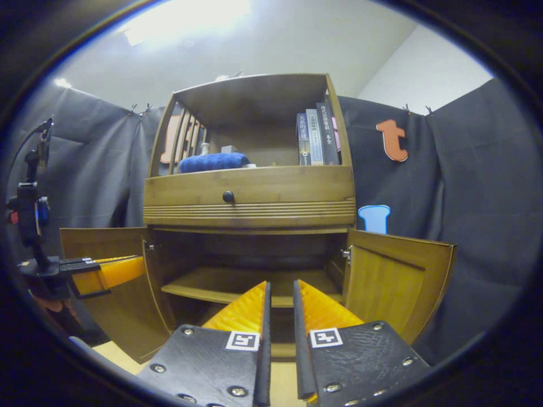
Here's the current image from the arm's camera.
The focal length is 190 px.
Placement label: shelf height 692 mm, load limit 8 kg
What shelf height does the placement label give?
The label gives a shelf height of 692 mm.
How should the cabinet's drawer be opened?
Grip the round black knob and pull it straight out gently.
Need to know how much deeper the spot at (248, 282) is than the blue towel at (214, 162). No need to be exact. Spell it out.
eleven centimetres
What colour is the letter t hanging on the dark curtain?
The letter t is orange.
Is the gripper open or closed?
It is open.
